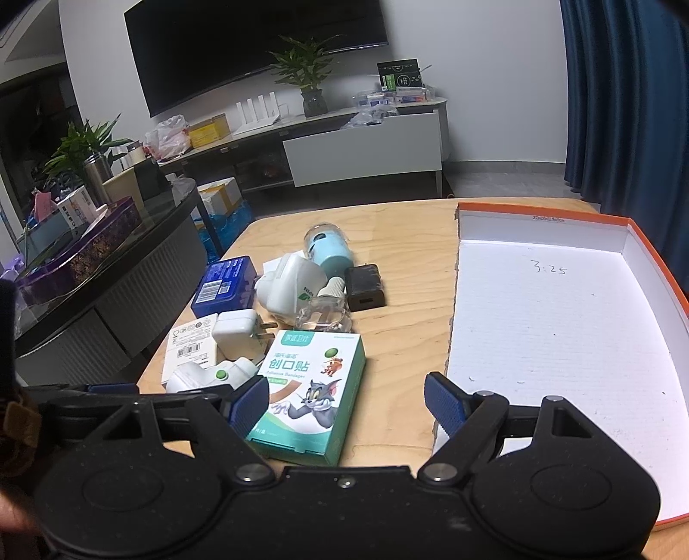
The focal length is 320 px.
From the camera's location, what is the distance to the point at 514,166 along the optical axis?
1.448 m

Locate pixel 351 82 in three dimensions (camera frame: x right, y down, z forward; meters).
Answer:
(0.016, -1.080, 1.304)

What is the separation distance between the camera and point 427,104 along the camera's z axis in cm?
103.9

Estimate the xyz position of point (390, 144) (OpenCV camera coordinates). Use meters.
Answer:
(0.156, -0.582, 1.073)

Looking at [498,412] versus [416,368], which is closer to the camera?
[498,412]

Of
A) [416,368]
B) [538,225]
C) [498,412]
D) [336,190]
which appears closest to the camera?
[498,412]

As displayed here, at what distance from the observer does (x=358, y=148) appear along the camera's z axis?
1097 mm

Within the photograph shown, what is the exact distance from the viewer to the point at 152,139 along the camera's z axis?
1236 mm

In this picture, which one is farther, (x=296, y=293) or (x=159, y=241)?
(x=159, y=241)

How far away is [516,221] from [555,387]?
0.203m

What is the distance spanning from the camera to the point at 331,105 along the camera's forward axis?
1.389m

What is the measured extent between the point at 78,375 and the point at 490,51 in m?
1.898

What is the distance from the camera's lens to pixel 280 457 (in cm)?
19.0

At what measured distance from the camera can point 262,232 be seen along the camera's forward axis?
488 millimetres

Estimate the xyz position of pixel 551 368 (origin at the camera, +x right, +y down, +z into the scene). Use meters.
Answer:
(0.155, 0.049, 0.205)

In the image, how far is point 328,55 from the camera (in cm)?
121.4

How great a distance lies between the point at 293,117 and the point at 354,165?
0.484m

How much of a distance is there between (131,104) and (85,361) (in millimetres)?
1832

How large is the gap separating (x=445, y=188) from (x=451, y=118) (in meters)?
0.418

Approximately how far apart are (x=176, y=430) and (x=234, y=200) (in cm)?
140.3

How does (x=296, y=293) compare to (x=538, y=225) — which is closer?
(x=296, y=293)

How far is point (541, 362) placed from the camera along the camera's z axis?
0.213 meters

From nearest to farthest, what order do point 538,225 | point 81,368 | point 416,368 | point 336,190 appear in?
point 416,368, point 538,225, point 81,368, point 336,190
